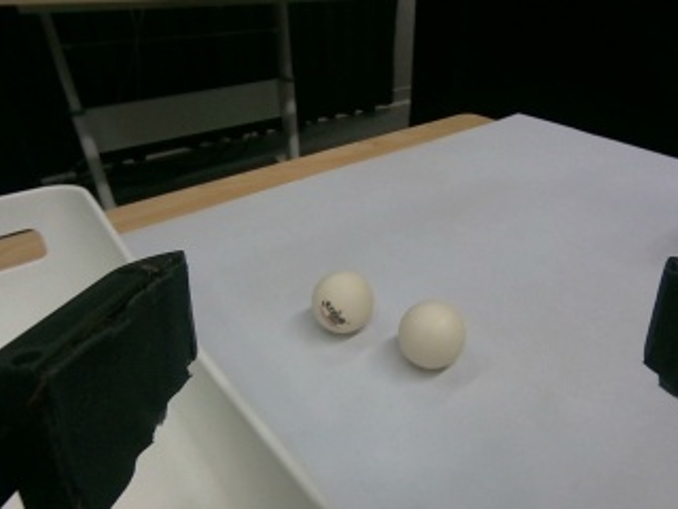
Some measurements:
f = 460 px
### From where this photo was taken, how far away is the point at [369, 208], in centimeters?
That's 45.1 cm.

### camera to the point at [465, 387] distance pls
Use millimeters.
The depth is 263 mm.

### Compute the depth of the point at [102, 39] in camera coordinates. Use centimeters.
Close to 170.7 cm.

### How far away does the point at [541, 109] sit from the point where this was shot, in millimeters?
About 1139 mm.

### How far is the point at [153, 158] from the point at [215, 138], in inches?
About 11.6 in apart.

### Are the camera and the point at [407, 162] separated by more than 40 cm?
yep

